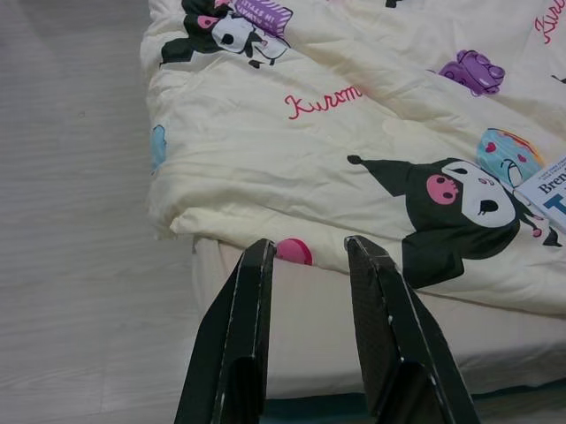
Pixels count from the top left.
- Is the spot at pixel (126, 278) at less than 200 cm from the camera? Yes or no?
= yes
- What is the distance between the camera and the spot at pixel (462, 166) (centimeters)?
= 45.8
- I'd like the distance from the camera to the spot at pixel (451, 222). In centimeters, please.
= 41.4
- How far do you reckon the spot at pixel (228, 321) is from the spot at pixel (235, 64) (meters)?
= 0.530
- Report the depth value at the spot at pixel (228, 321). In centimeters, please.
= 7.4
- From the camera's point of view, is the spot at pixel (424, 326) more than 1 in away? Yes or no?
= yes
